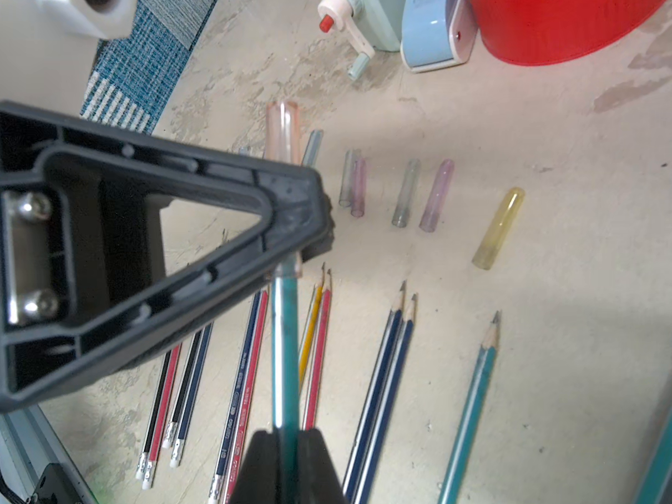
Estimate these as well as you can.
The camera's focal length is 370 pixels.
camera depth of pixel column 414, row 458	8.3 inches
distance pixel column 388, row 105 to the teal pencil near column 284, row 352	10.4 inches
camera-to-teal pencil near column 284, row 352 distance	4.2 inches
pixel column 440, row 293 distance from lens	9.4 inches
